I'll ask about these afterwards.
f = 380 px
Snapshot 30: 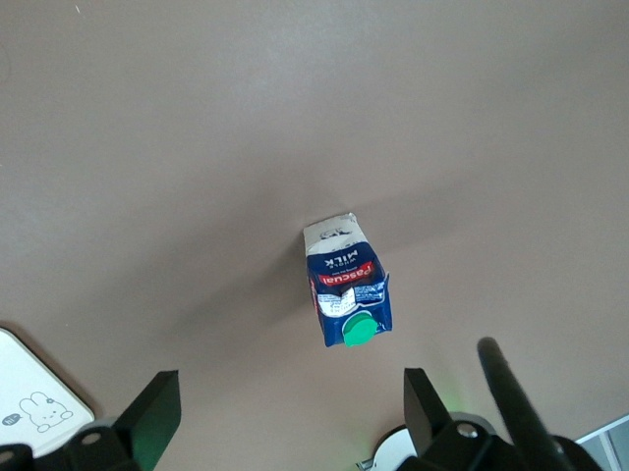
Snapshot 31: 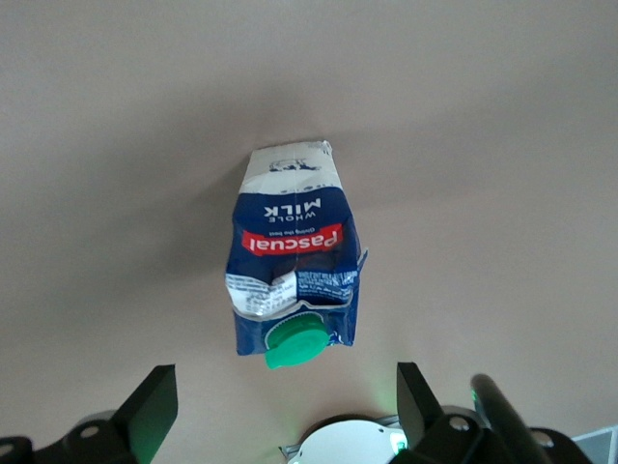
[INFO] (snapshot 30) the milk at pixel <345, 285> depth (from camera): 351 millimeters
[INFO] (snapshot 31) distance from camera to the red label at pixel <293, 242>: 196 millimeters
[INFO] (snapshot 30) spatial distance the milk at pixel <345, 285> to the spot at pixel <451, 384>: 413 millimeters
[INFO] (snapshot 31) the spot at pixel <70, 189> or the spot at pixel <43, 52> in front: The spot at pixel <43, 52>
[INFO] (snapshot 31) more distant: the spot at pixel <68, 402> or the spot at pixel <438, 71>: The spot at pixel <68, 402>
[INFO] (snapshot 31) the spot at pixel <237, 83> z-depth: 313 millimeters
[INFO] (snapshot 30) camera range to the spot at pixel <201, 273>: 524 millimeters
